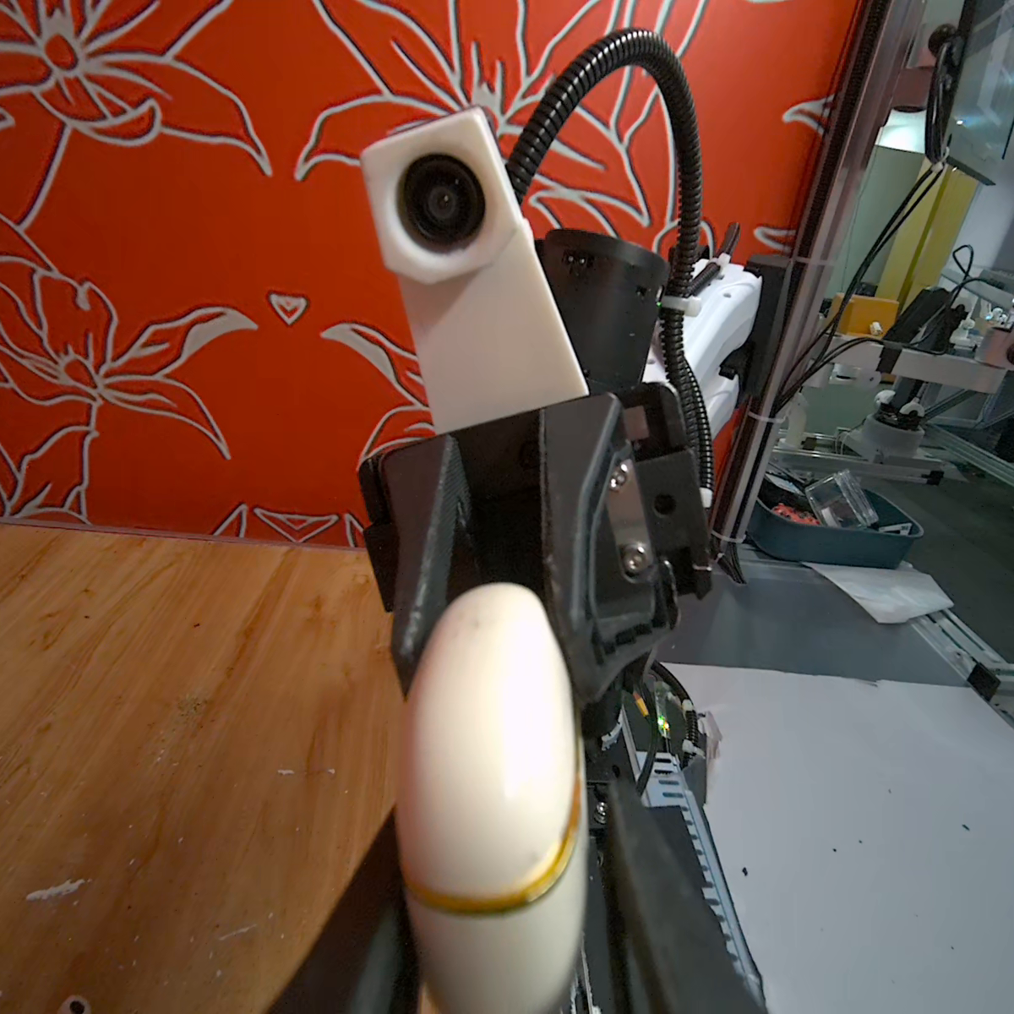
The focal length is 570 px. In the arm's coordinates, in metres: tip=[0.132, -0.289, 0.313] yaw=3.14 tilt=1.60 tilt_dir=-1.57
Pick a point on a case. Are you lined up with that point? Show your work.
Case: pixel (491, 748)
Where the gripper would land if it went straight down: (510, 812)
Offset right in the image ~ -0.005 m
Offset up in the image ~ -0.012 m (measured in the arm's xy plane; from this camera angle, the point appears above the landing spot)
Image right, in the arm's axes = (cos(yaw), sin(yaw)) = (cos(3.14), sin(3.14)) = (-1.000, 0.002)
Image up, in the arm's axes = (-sin(yaw), cos(yaw)) = (-0.002, -1.000)
Move = offset right * image right + offset up * image up = -0.005 * (-1.000, 0.002) + (-0.012) * (-0.002, -1.000) = (0.005, 0.012) m
New position = tip + move = (0.132, -0.289) + (0.005, 0.012) = (0.137, -0.277) m
Length of the move = sqrt(0.005**2 + 0.012**2) = 0.013 m
Lined up (within 0.02 m)? 0.013 < 0.02, so yes
